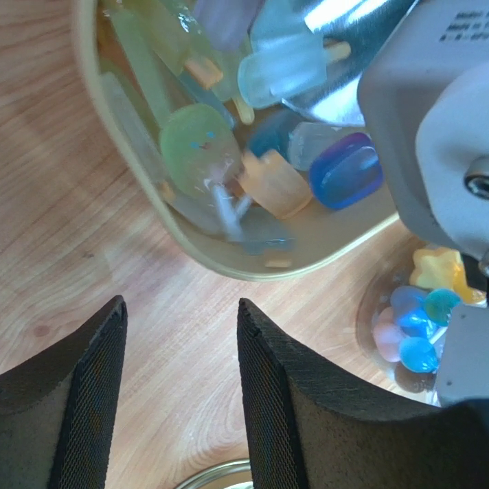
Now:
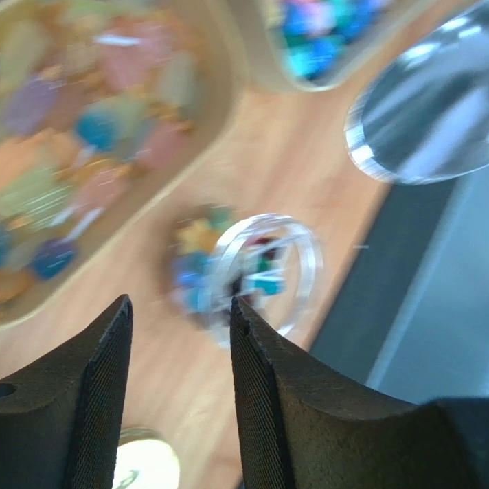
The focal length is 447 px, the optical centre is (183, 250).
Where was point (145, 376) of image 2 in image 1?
hidden
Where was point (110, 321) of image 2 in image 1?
on the gripper
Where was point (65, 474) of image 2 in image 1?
on the gripper
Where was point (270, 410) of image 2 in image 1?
on the gripper
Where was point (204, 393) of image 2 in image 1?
hidden
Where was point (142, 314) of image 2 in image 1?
[325, 340]
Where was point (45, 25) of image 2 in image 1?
out of view
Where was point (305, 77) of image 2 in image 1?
out of view
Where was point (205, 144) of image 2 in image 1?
out of view
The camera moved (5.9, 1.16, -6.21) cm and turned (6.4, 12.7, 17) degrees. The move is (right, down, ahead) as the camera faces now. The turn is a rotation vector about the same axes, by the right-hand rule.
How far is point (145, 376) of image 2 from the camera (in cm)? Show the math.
Same point in image 1: hidden, so can't triangulate
Estimated depth ~ 29.1 cm
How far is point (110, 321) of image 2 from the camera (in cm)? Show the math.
Same point in image 1: it moves with the camera, so can't triangulate
Estimated depth ~ 11.8 cm
